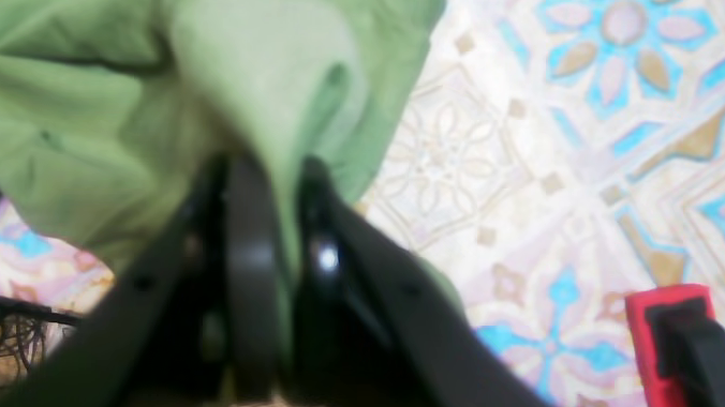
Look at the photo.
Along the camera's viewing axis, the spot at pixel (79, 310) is 0.239 m out.
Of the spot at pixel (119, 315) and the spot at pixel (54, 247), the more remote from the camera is the spot at pixel (54, 247).
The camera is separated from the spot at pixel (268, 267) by 0.089 m.
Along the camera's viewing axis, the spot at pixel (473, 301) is 0.250 m out.
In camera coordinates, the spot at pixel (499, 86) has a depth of 0.249 m.
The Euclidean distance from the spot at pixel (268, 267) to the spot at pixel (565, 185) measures 0.188 m.
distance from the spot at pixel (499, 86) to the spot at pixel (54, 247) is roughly 0.199 m
